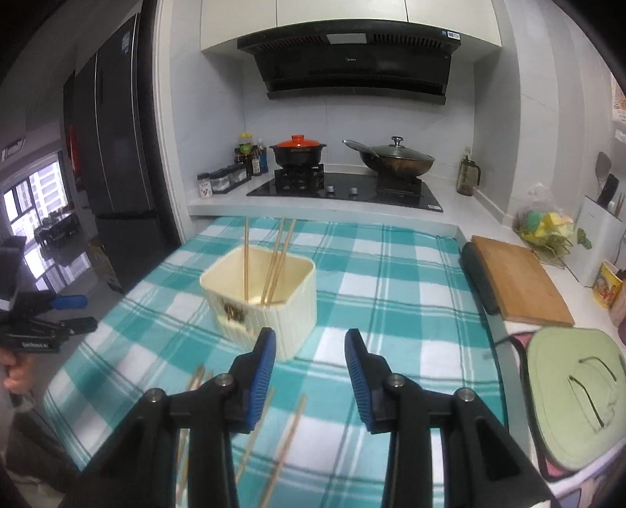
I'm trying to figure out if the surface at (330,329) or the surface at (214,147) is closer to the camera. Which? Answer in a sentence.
The surface at (330,329) is closer to the camera.

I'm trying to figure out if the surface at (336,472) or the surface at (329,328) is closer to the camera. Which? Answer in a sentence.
The surface at (336,472) is closer to the camera.

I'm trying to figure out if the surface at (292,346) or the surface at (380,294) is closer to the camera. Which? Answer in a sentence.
The surface at (292,346) is closer to the camera.

